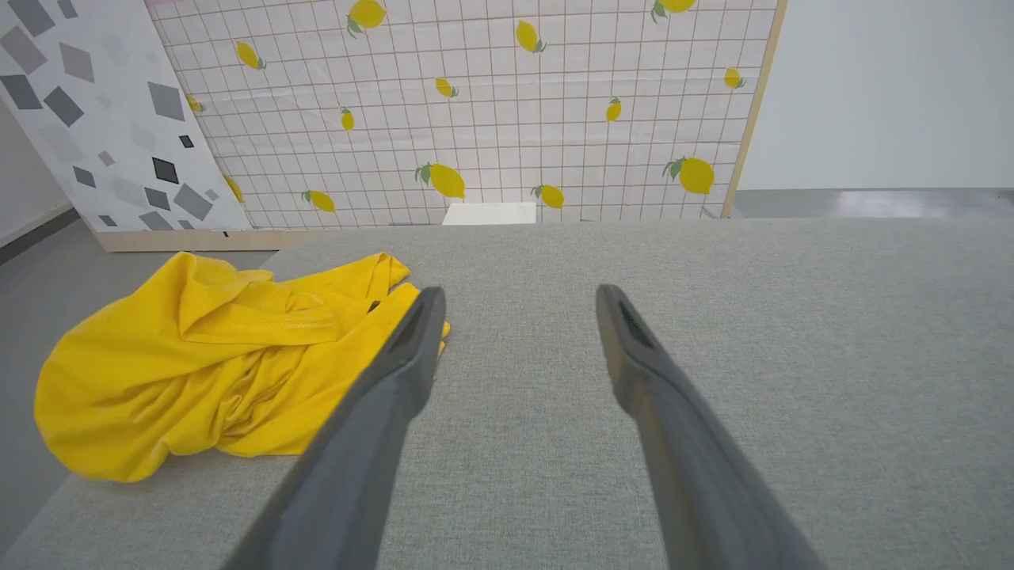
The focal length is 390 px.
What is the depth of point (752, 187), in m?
1.088
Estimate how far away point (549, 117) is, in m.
0.839
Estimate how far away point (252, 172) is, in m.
0.961
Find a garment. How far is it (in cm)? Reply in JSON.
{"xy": [216, 362], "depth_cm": 21.7}
